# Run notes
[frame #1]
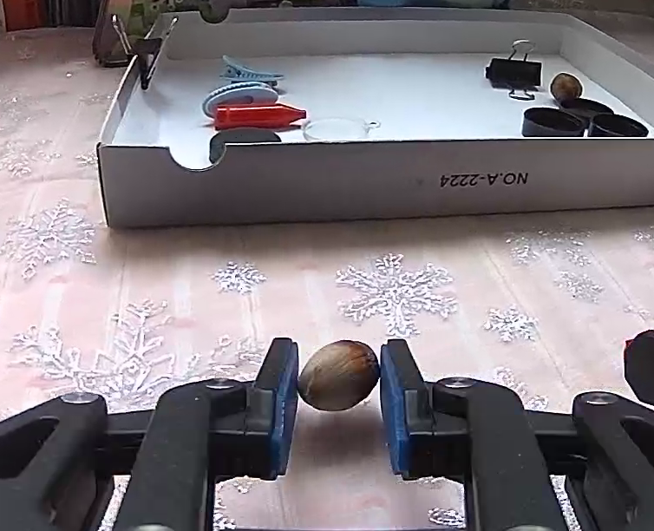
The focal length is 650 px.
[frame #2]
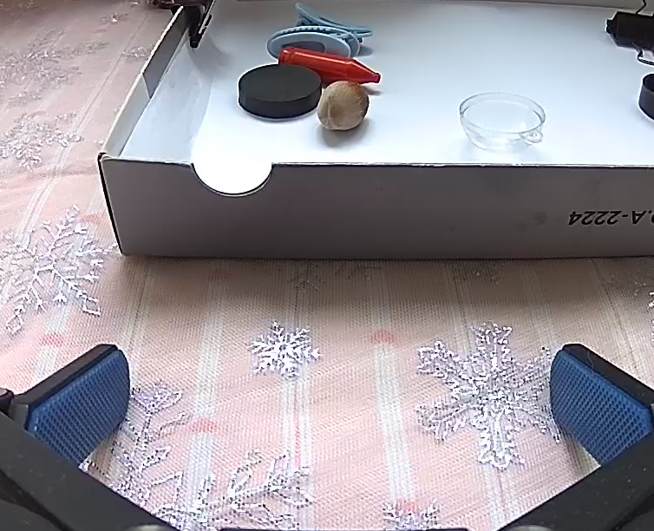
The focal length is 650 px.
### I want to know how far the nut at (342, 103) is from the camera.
About 22.3 cm

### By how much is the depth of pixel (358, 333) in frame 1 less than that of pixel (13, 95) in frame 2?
6.3 cm

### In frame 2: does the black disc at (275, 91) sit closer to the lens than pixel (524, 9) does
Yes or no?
Yes

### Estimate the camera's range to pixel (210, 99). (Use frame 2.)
About 25.0 cm

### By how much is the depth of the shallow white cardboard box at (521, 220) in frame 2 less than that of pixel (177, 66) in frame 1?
22.8 cm

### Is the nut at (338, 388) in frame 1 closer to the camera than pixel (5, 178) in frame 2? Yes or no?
Yes

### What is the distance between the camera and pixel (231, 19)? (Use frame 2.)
About 31.7 cm

